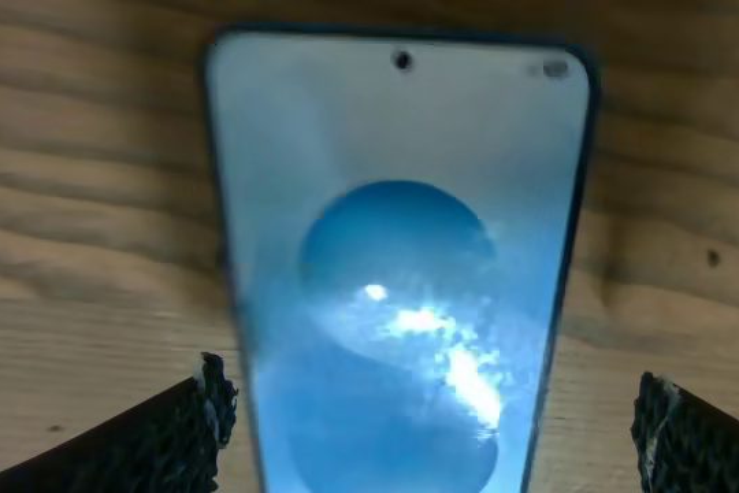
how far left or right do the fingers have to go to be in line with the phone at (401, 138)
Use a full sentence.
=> Lining my fingers up with the phone takes a sideways move of 0.6 cm to the left.
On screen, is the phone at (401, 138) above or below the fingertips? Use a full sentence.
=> The phone at (401, 138) appears above the fingertips in the shot.
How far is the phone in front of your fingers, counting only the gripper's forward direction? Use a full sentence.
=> Looking down the gripper's axis, the fingertips are behind the phone by 1.6 cm.
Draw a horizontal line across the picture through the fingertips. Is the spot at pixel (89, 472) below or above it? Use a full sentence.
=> In the picture, the spot at pixel (89, 472) is below the fingertips.
